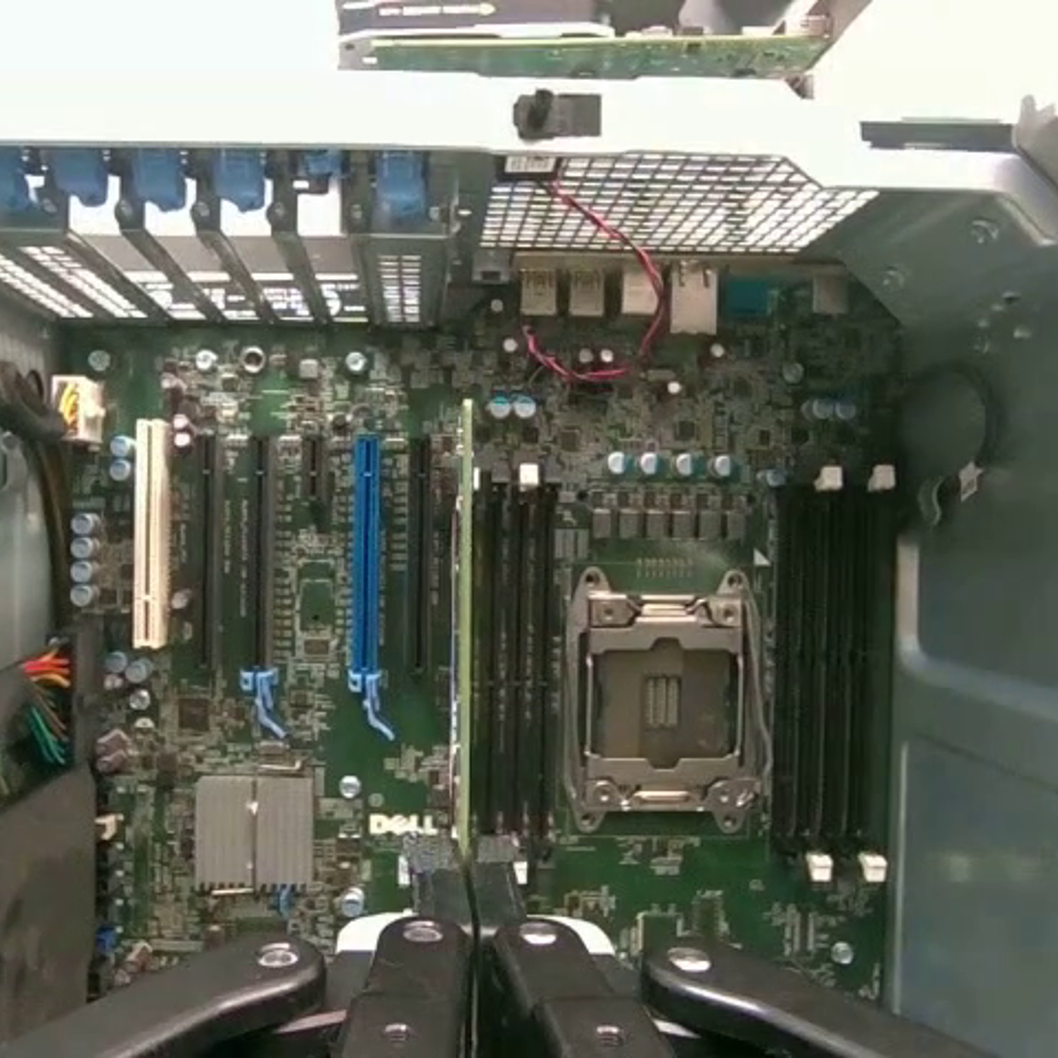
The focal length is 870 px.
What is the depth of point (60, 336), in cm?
33.5
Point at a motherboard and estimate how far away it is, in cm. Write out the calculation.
Pixel: (344, 523)
Edge pixels: (106, 629), (873, 636)
Apparent size = √((873 - 106)² + (636 - 629)²) = 767 px
Physical size ≈ 29.8 cm
Distance from the camera = focal length × physical size / apparent size = 870 × 29.8 / 767 = 33.8 cm
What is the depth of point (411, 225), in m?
0.229
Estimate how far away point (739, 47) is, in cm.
27.7
